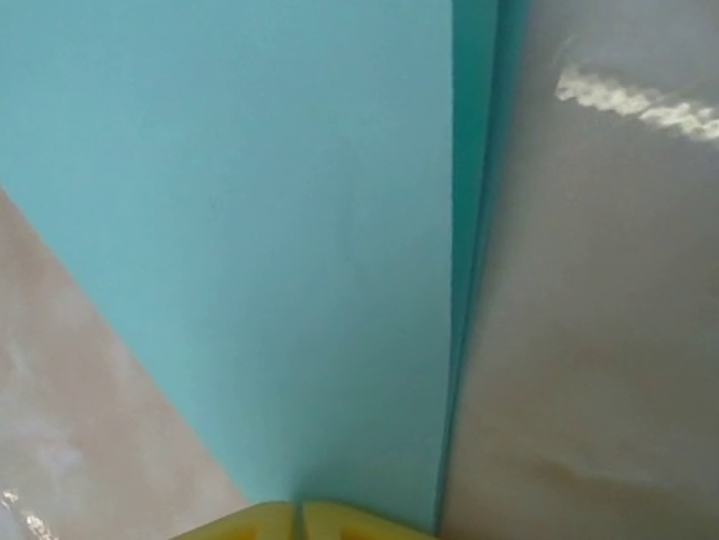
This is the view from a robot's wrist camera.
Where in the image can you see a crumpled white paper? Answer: crumpled white paper not visible
